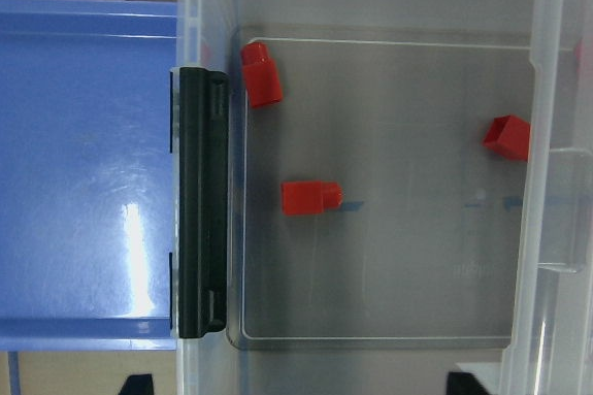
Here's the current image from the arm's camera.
If the black latch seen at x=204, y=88 were knocked straight sideways toward the farther of the photo's left and right edges, which edge would it head for, right or left?
Answer:
right
With pixel columns counted from the left edge, is the centre column minus the blue tray seen at x=55, y=158's column negative or positive?
Answer:
positive
After flipping this image so left swaps with right, is the black latch on the left or right?
Answer:
right
